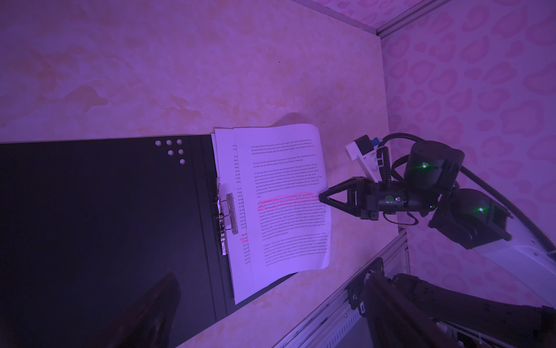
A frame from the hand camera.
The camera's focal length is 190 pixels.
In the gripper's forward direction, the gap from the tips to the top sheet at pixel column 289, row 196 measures 0.312 m.
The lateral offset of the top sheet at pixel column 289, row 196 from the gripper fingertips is 0.045 m to the right.
